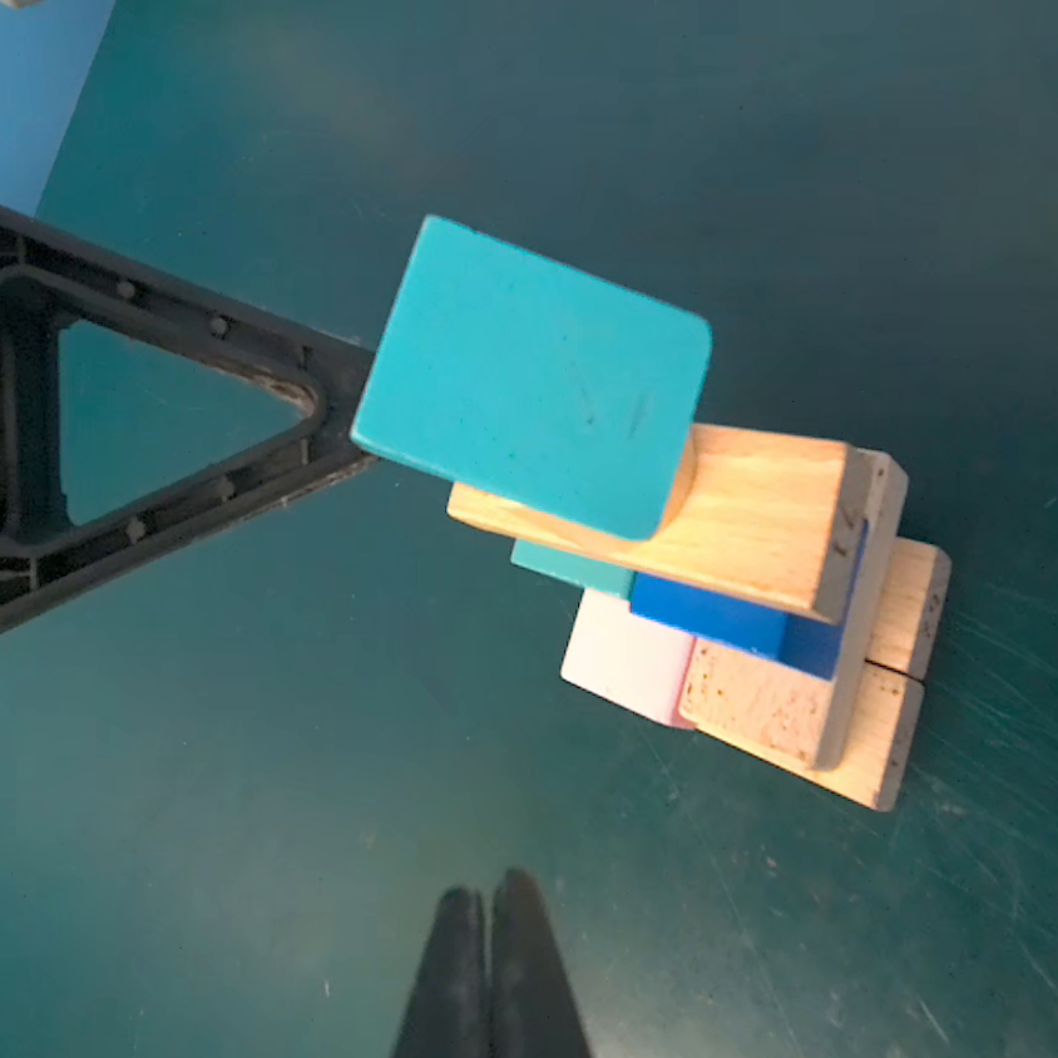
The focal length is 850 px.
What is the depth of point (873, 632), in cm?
17.0
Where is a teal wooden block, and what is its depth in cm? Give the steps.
Pixel: (537, 372)
Opposite edges: (385, 328), (689, 433)
Size in pixels = √((689 - 385)² + (433 - 328)²) = 322 px
Real size ≈ 4.2 cm
Depth = focal length × real size / size in pixels = 850 × 4.2 / 322 = 11.1 cm
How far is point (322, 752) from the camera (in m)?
0.278
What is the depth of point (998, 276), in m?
0.189
